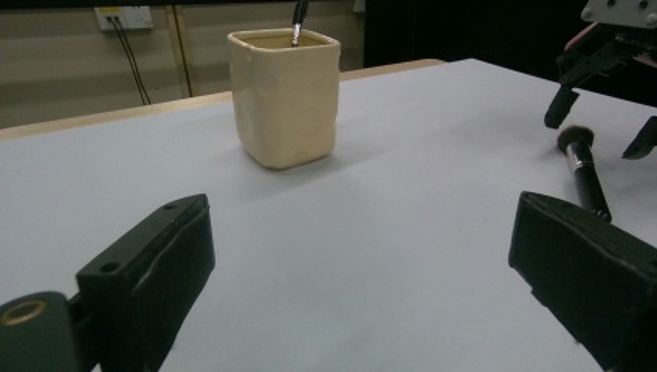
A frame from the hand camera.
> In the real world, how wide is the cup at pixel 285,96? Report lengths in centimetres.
9.5
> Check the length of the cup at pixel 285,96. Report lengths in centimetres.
13.7
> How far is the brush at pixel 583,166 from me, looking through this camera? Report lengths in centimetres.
31.5
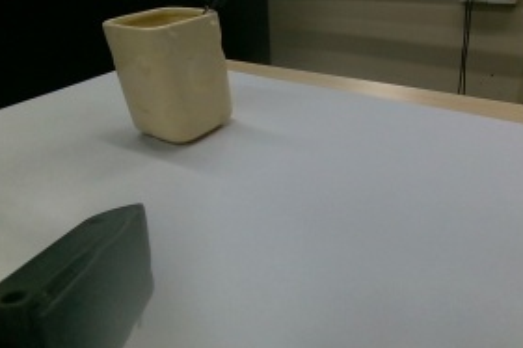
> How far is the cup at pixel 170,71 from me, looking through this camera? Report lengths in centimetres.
34.4
